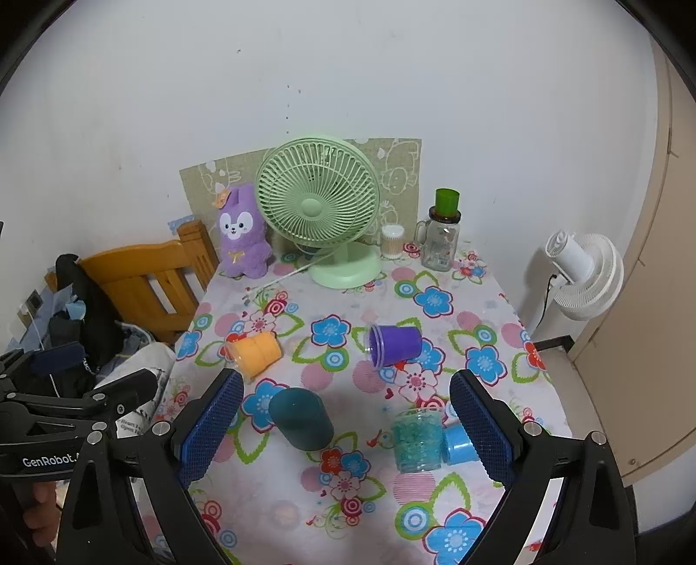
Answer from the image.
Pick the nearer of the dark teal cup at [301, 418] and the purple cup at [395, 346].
Comparing how far the dark teal cup at [301, 418] and the purple cup at [395, 346] are from the camera, the nearer is the dark teal cup.
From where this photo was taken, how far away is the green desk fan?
The estimated depth of the green desk fan from the camera is 419 millimeters.
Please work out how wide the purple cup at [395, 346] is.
The real width of the purple cup at [395, 346] is roughly 60 millimeters.
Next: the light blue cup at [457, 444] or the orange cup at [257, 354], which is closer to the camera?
Of the orange cup at [257, 354] and the light blue cup at [457, 444], the one nearer the lens is the light blue cup.
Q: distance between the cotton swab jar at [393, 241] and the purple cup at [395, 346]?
The straight-line distance between the cotton swab jar and the purple cup at [395, 346] is 313 millimeters.
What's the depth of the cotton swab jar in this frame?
The camera depth at the cotton swab jar is 627 millimeters.
